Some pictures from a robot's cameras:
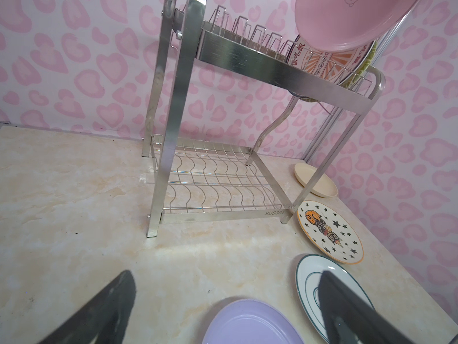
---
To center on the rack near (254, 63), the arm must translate right.
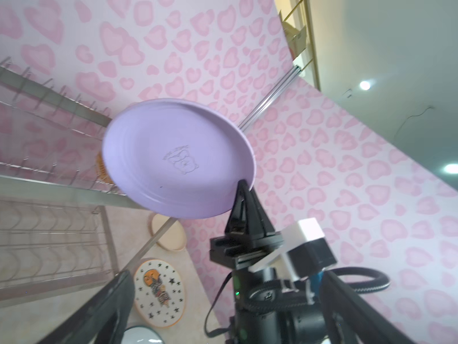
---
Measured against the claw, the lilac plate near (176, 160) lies left.
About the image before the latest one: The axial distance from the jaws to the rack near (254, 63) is 23 cm.
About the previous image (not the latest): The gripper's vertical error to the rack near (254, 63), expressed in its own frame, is 9 cm up.
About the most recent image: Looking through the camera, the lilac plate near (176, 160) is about 27 cm away.
